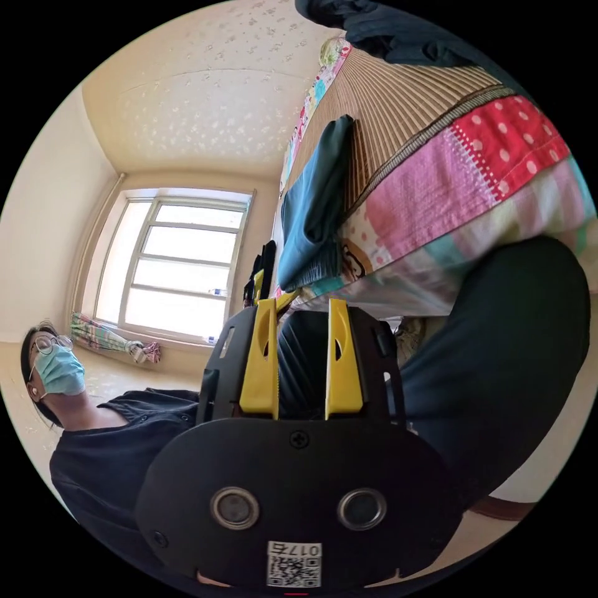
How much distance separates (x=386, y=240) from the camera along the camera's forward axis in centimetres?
14.6

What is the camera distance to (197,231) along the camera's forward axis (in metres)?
1.73

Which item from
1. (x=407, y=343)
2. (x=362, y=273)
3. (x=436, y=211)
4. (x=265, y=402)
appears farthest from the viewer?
(x=407, y=343)

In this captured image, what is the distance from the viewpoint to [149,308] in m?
1.48

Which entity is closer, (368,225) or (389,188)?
(389,188)

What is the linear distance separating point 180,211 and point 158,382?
6.278ft

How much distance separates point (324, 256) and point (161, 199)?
8.428 feet

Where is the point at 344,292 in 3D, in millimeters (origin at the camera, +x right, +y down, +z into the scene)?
(78, -21, 277)

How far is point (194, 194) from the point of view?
163.8 cm

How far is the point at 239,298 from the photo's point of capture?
159.6 centimetres

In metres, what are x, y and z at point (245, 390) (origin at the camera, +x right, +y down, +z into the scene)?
(-0.021, 0.035, 0.064)

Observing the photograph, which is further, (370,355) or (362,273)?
(362,273)

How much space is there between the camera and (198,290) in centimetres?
164.7

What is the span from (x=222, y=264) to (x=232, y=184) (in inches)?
38.35

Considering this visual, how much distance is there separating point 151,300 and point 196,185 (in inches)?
54.83

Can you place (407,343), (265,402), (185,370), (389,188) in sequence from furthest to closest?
(185,370) > (407,343) > (389,188) > (265,402)

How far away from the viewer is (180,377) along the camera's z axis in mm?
1296

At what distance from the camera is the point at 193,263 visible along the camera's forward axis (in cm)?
165.0

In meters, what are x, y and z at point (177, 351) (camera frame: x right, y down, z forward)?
(-1.118, 0.428, 1.386)

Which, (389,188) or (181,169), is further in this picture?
(181,169)

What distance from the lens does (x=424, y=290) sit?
0.591 feet

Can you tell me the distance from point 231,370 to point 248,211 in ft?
6.42

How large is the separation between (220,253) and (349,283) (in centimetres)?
184.8
